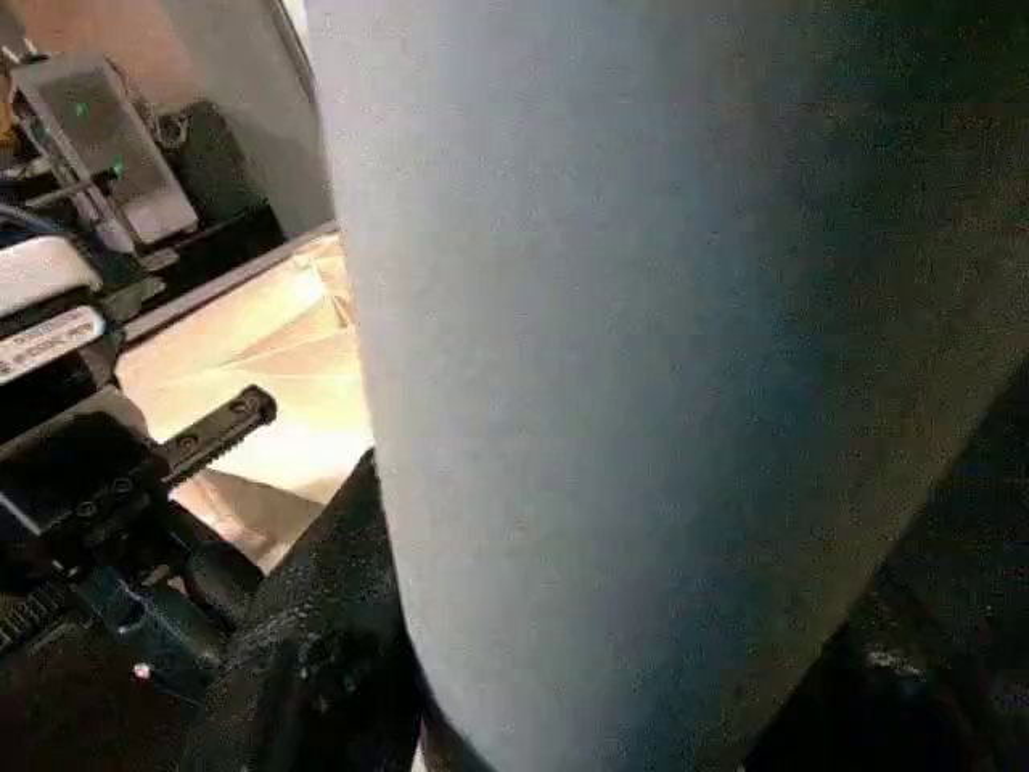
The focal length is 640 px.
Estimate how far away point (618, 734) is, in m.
0.066
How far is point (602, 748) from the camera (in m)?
0.068
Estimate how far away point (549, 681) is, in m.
0.063
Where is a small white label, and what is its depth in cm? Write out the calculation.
Pixel: (45, 335)
Opposite edges: (39, 324), (55, 359)
Span in the image = sqrt((55 - 39)^2 + (359 - 324)^2) = 38 px
Real span ≈ 1.1 cm
Depth = focal length * real span / span in the image = 640 * 1.1 / 38 = 18.5 cm
